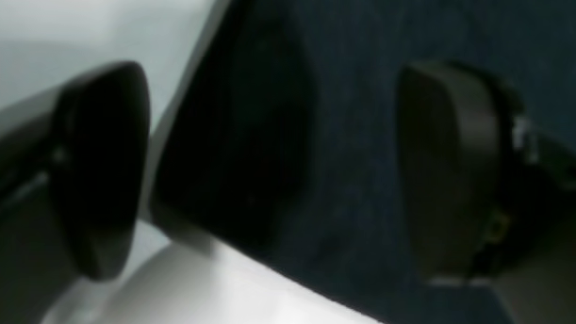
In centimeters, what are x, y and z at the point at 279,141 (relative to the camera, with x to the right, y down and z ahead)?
(-0.2, -0.6, 13.8)

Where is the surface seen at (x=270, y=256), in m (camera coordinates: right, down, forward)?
(-0.005, 0.023, 0.133)

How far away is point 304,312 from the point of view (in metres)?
0.135

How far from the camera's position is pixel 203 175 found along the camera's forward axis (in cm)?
12.7

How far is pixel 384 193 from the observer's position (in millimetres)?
152

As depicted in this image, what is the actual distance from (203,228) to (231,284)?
0.015 m

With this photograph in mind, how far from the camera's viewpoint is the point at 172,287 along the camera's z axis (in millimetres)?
121

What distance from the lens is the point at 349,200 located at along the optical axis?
14.6 cm

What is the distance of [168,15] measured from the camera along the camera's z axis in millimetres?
122

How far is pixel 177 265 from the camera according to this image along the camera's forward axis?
4.81 inches

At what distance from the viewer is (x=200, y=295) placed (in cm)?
12.4

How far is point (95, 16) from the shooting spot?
11.4cm

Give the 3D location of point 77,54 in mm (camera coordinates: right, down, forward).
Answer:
(-47, -24, 112)
